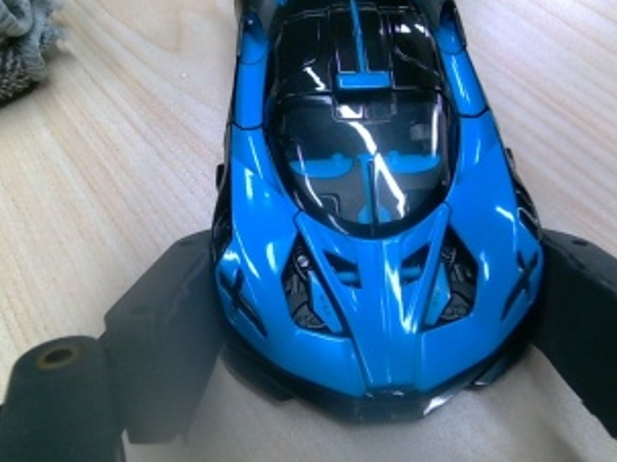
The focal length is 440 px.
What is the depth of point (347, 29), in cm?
9.1
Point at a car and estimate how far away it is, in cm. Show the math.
Pixel: (377, 257)
Edge pixels: (218, 204), (532, 204)
Span in pixels = 532 - 218 = 314 px
True span ~ 5.8 cm
Distance from the camera = focal length * true span / span in pixels = 440 * 5.8 / 314 = 8.1 cm
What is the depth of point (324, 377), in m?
0.08
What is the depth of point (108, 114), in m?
0.14
